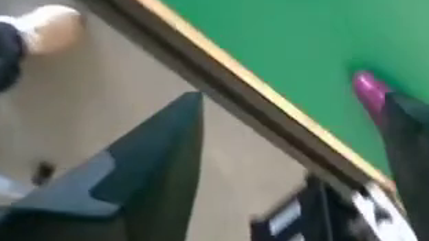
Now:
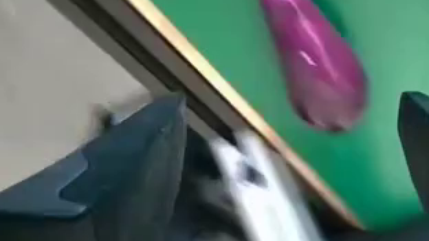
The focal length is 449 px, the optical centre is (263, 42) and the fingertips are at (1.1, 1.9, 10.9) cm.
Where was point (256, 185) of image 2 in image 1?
[386, 222]
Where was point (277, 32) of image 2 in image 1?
[369, 108]
